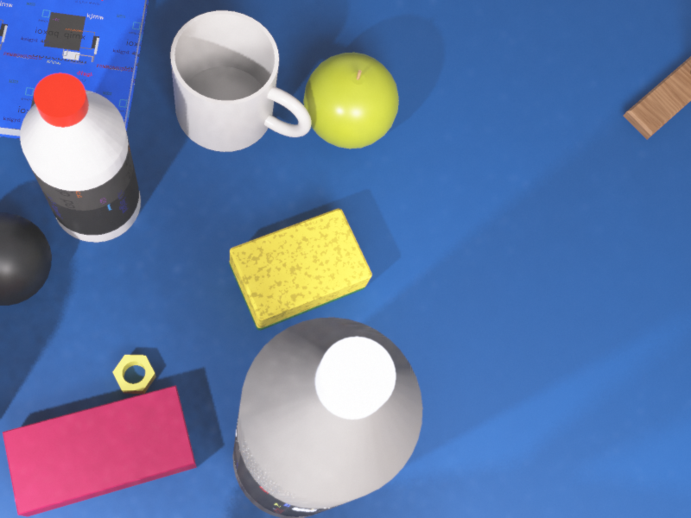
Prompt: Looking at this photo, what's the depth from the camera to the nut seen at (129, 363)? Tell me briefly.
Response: Maybe 623 millimeters.

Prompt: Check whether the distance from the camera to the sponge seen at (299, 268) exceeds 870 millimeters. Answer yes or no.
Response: no

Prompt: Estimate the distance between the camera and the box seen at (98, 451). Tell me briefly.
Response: Somewhere near 580 millimeters.

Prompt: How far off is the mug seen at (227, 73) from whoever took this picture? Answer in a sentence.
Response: Its depth is about 718 millimeters.

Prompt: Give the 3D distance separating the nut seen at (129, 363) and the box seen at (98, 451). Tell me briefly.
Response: About 70 millimeters.

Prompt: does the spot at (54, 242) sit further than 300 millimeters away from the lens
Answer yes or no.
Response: yes

